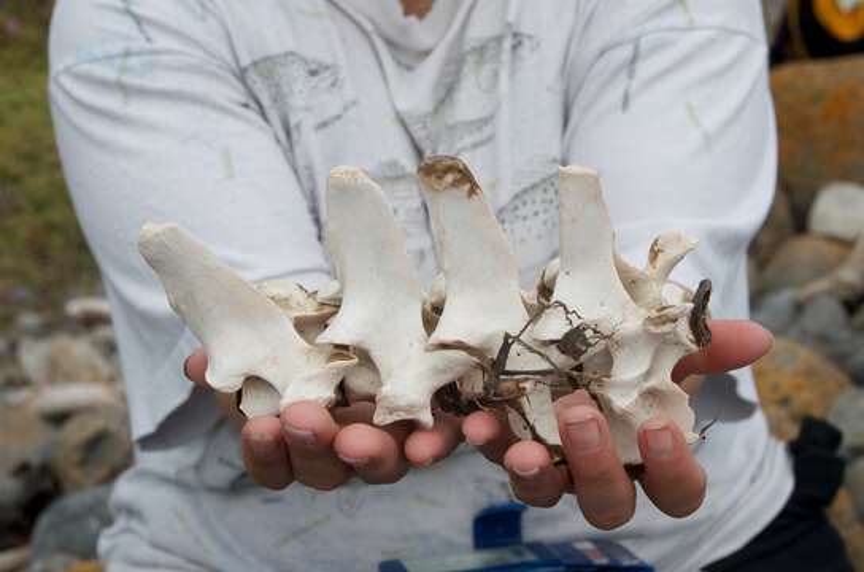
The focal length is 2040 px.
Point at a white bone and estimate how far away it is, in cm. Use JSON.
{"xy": [617, 316], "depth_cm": 86.0}
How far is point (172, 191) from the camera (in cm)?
104.6
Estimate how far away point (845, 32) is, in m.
2.41
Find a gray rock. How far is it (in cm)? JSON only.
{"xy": [62, 361], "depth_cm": 216.4}
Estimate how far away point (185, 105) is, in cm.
107.8
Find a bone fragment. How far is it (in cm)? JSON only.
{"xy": [381, 301], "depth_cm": 87.7}
